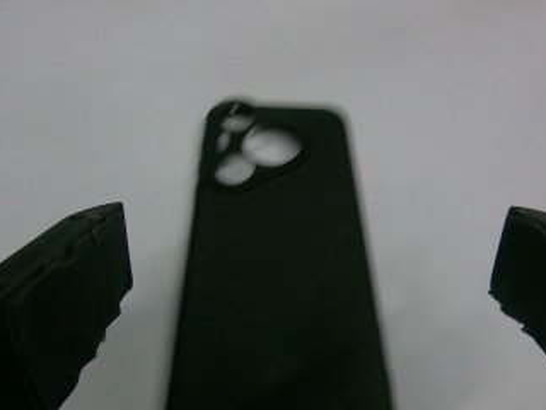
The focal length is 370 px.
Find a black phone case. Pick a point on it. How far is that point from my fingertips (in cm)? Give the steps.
Where the fingertips would meet: pixel (308, 230), depth ≈ 11.4 cm
Black phone case: pixel (280, 345), depth ≈ 13.3 cm
Forward = object depth − fingertip depth = 13.3 − 11.4 = 1.9 cm
Right of the fingertips ≈ -0.8 cm
Down from the fingertips ≈ 4.3 cm
Total distance = √(forward² + right² + down²) = √(1.9² + (-0.8)² + 4.3²) = 4.8 cm
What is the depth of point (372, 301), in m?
0.145
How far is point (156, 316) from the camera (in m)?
0.146
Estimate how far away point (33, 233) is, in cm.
16.3
